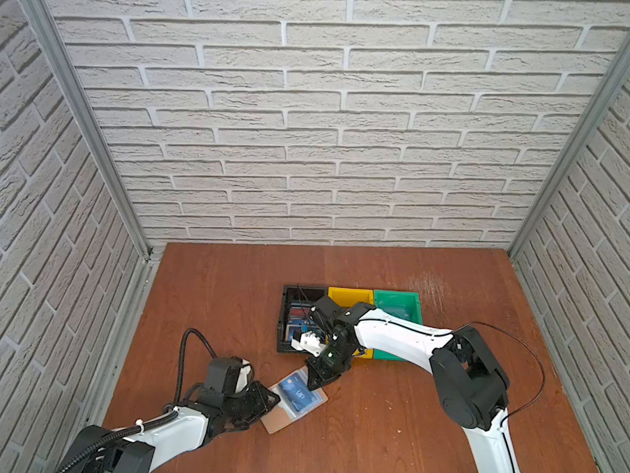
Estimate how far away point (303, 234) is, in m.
1.239
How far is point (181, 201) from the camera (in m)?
1.147
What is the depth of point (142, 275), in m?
1.221
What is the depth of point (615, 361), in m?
0.865
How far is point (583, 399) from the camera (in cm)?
96.5
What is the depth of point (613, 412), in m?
0.865
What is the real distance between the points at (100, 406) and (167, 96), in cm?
75.5
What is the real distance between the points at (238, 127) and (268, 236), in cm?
36.7
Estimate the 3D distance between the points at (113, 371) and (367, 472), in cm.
67.1
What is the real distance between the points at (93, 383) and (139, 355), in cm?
13.2
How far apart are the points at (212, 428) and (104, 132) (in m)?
0.786
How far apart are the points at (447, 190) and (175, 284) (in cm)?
84.6
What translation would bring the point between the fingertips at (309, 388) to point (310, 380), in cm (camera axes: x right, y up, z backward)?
0.1, 2.2, 1.7
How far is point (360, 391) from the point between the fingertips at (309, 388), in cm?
12.8
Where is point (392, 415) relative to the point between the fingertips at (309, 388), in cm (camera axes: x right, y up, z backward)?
19.5, -6.2, 0.7
